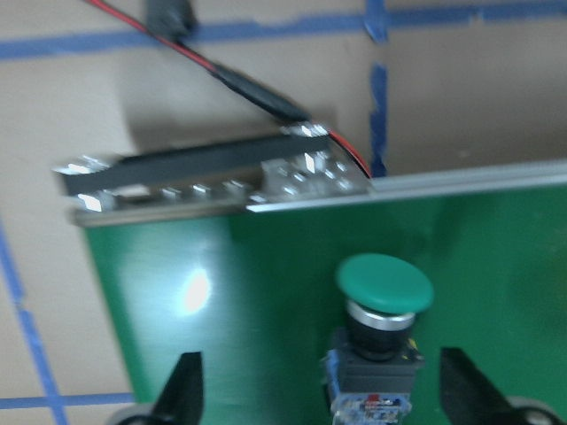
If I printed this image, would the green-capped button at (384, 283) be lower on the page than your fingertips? No.
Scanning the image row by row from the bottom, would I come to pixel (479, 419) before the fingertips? Yes.
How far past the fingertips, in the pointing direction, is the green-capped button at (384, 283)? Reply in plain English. The fingertips would draw level with the green-capped button at (384, 283) after a forward move of 2.4 centimeters.
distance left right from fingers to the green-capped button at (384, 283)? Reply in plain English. To line the gripper up with the green-capped button at (384, 283), it needs to move 3.1 centimeters to the right.
